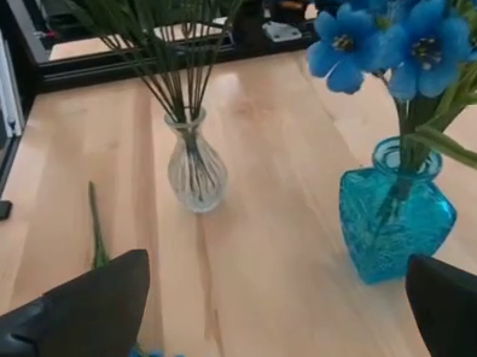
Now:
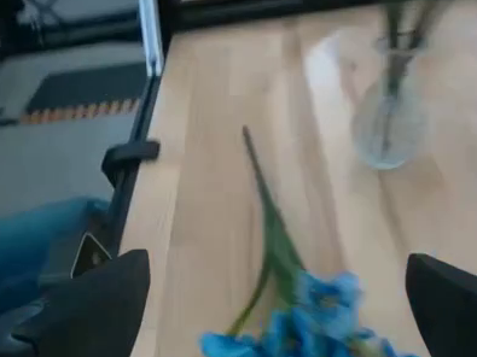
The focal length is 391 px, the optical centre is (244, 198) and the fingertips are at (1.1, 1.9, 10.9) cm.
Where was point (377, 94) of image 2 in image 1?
[181, 155]
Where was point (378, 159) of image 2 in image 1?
[194, 205]
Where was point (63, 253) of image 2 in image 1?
out of view
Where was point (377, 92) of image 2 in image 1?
[180, 153]
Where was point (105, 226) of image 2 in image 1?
out of view
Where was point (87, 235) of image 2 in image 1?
out of view
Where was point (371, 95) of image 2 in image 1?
[177, 156]
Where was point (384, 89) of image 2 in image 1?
[185, 151]
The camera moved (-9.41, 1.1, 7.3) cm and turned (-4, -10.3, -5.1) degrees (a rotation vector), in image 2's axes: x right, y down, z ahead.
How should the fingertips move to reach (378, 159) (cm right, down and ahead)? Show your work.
In image 1: (194, 205)
Lens distortion: small
Corrected for the turn = (194, 205) rotated by (4, 10.3, 5.1) degrees = (265, 176)
Shift in x = 265 - 378 = -113 px
Pixels from centre = 265 - 244 = 21 px
Depth = (focal length × move right - pixels from centre × move ahead) / shift = (391 × (-9.41) - 21 × 7.3) / (-113) = (-3679.31 - 153.3) / (-113) = -3832.61 / (-113) = 33.9 cm
Right of the camera = (x - centre x) × depth / focal length = (378 - 244) × 33.9 / 391 = 11.6 cm
Down from the camera = (y - centre y) × depth / focal length = (159 - 198) × 33.9 / 391 = -3.4 cm
From the fingertips = (right, down, depth) - fingertips = (11.6, -3.4, 33.9) - (1.1, 1.9, 10.9) = (10.5, -5.3, 23.0) cm
Would closing now pinch that exact spot? no
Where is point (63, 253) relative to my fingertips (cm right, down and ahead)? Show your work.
In image 1: out of view, so can't triangulate
Depth ≈ 27.2 cm
Right of the camera = (x - centre x) × depth / focal length = (63 - 244) × 27.2 / 391 = -12.6 cm
Down from the camera = (y - centre y) × depth / focal length = (253 - 198) × 27.2 / 391 = 3.8 cm
From the fingertips = (right, down, depth) - fingertips = (-12.6, 3.8, 27.2) - (1.1, 1.9, 10.9) = (-13.7, 1.9, 16.3) cm
Would closing now pinch that exact spot? no
